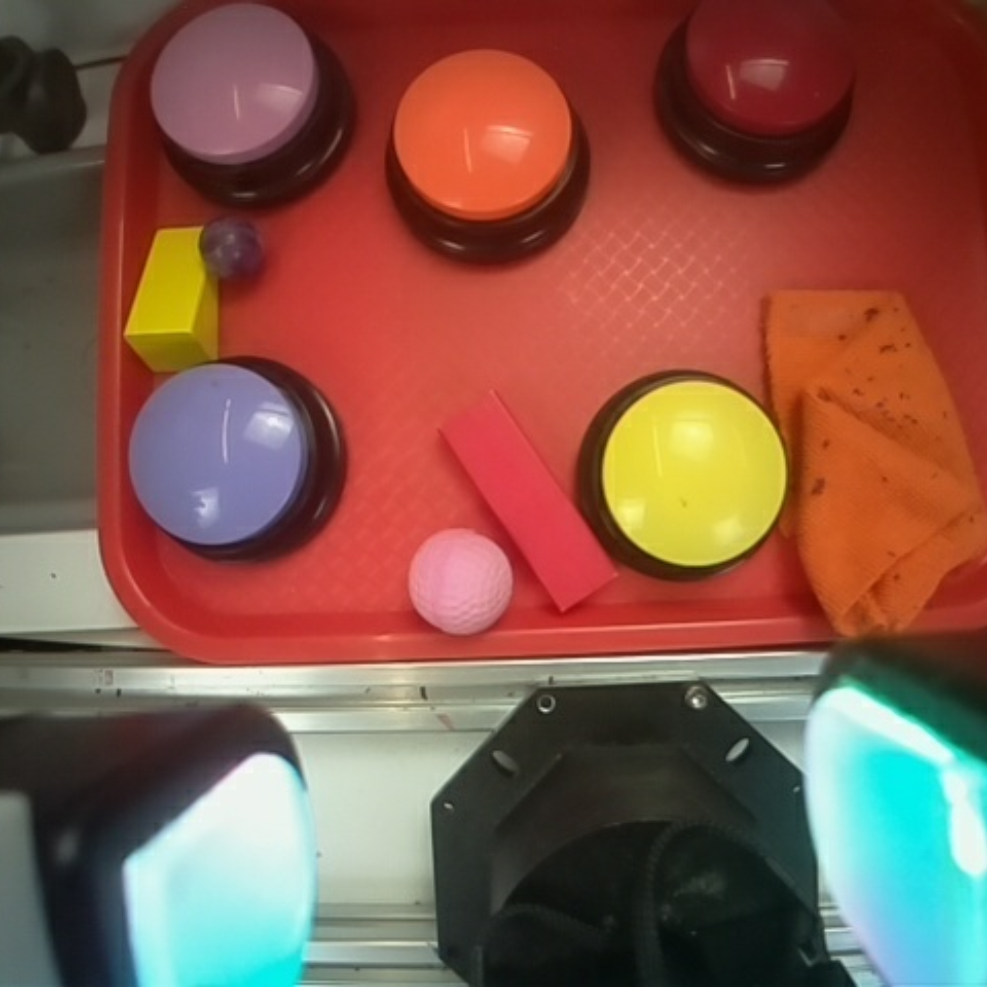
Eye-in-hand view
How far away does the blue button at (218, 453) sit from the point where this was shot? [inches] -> 10 in
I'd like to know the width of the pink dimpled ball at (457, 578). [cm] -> 4 cm
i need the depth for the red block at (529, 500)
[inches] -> 11 in
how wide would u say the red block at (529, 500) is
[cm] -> 3 cm
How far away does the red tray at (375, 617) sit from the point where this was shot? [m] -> 0.28 m
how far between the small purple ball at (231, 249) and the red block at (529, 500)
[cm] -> 16 cm
